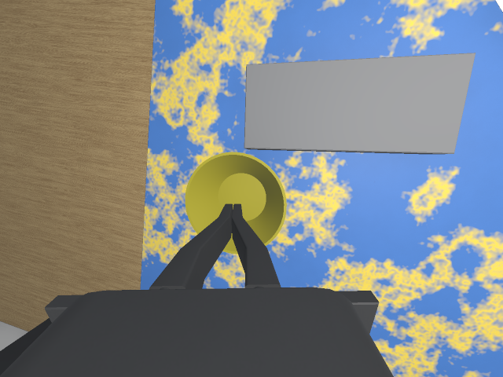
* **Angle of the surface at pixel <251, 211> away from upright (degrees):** 90
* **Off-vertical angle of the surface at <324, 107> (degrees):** 90
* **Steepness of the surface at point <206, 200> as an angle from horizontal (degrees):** 61
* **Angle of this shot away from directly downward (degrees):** 14
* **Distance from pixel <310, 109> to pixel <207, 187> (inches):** 4.9
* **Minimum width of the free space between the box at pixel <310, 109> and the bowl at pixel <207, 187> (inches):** 0.4
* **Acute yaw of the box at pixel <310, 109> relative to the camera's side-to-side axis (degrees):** 2
